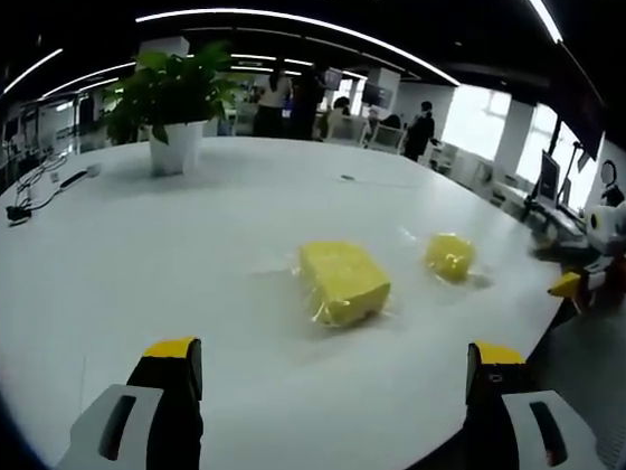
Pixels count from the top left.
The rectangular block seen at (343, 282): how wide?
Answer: Approximately 7.6 centimeters.
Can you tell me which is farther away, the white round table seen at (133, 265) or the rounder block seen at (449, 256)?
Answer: The rounder block.
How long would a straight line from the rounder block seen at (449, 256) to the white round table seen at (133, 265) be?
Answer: Approximately 42.6 centimeters.
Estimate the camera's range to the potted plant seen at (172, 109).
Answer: Approximately 37.1 centimeters.
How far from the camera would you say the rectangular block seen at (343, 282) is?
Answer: Approximately 21.7 centimeters.
